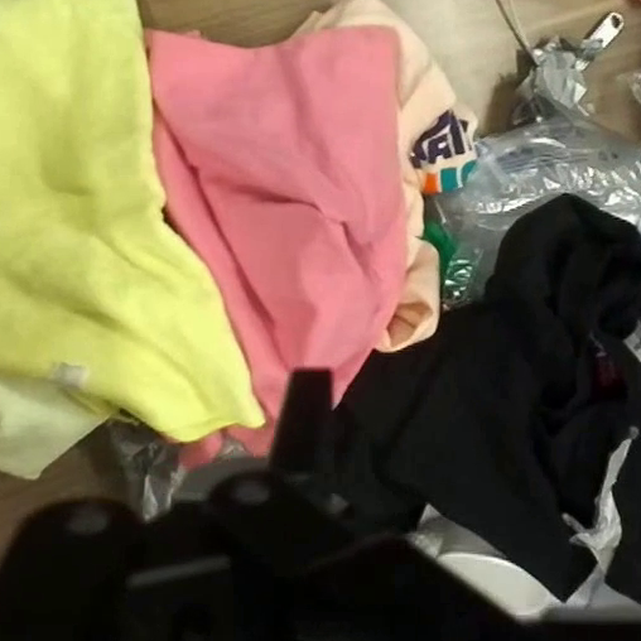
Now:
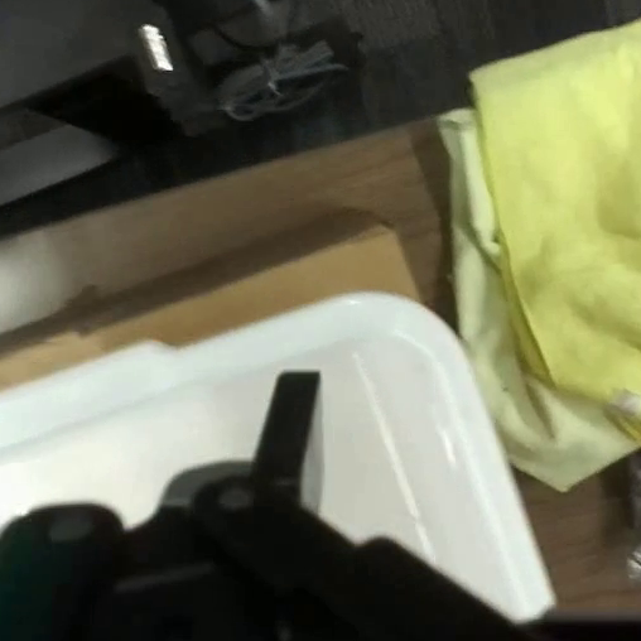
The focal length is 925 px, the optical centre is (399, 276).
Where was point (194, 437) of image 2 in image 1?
out of view
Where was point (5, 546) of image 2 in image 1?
on the gripper
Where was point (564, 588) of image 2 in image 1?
hidden
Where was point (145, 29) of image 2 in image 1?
out of view
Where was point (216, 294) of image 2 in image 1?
out of view
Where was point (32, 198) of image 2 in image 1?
out of view
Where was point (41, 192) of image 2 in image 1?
out of view
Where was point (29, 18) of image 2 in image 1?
out of view
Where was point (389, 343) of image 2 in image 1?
out of view
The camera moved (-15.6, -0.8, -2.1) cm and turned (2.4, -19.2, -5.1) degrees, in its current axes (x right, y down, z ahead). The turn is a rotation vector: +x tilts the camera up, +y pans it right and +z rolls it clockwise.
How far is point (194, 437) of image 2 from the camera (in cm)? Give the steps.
Same point in image 1: out of view, so can't triangulate
Depth ≈ 39.4 cm
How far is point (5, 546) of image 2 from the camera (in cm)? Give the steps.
Same point in image 1: it moves with the camera, so can't triangulate
Depth ≈ 10.4 cm
